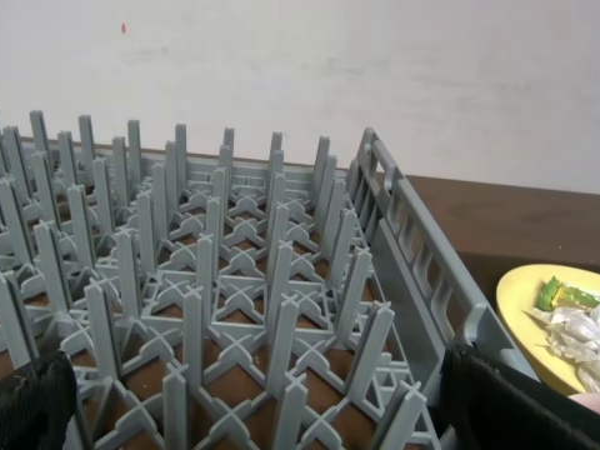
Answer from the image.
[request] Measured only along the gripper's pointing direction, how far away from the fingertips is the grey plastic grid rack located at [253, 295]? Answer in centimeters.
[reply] Around 21.0cm.
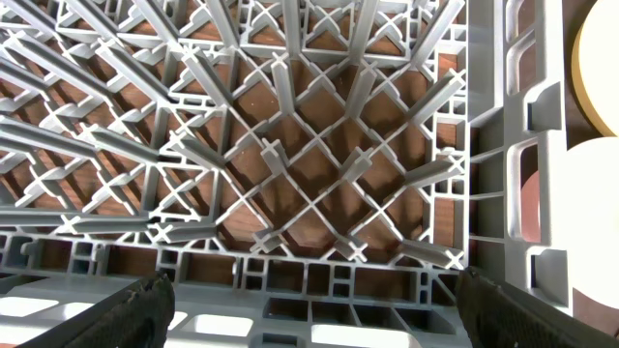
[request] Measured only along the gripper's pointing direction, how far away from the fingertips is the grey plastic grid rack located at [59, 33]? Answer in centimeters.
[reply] Around 23.0cm.
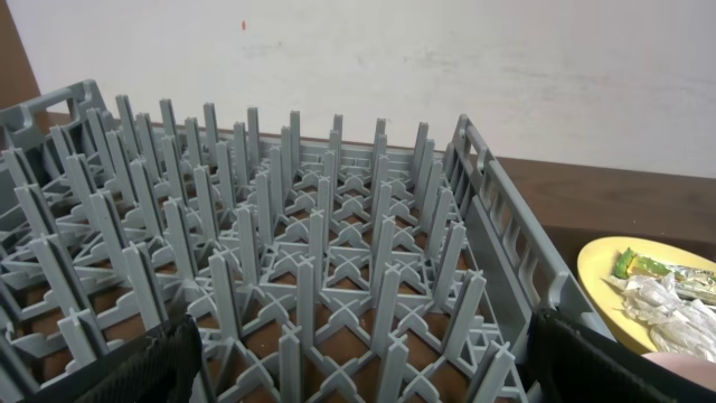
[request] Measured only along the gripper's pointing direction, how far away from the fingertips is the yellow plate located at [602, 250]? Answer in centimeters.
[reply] Around 25.6cm.
